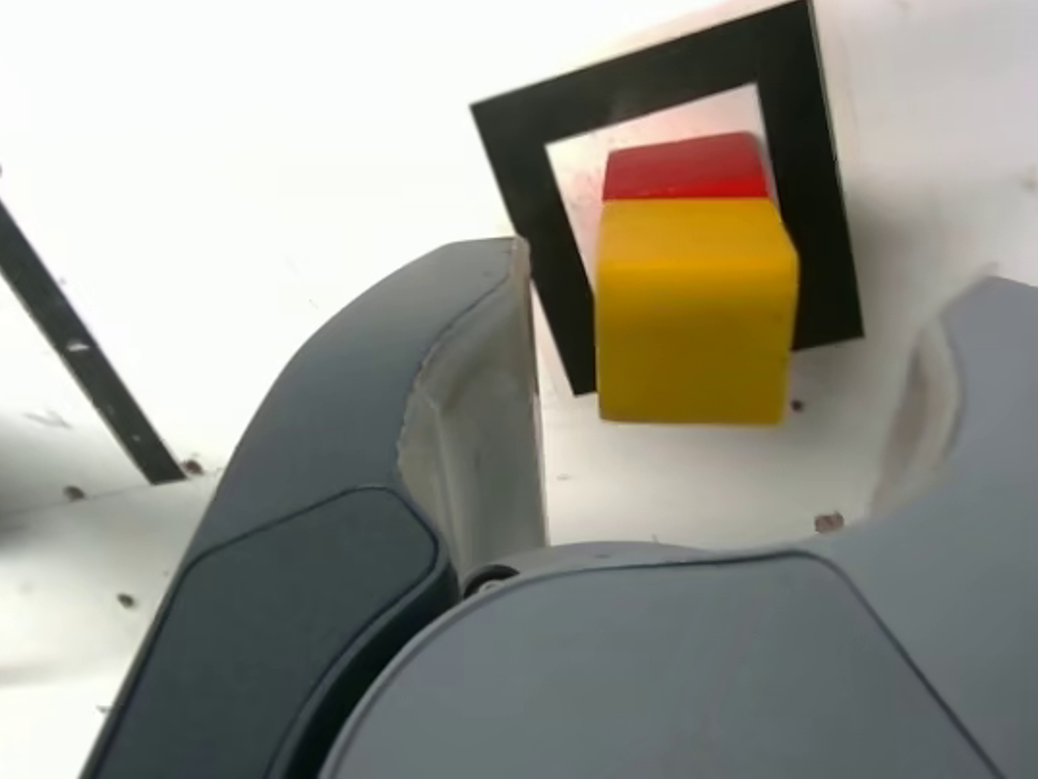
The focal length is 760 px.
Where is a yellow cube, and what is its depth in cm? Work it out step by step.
Pixel: (694, 275)
Endpoints: (596, 311), (793, 311)
Size in pixels = 793 − 596 = 197 px
True size ≈ 4.1 cm
Depth = focal length × true size ÷ size in pixels = 760 × 4.1 ÷ 197 = 15.8 cm
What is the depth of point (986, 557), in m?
0.060
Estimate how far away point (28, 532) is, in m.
0.349
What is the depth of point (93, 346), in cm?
28.9
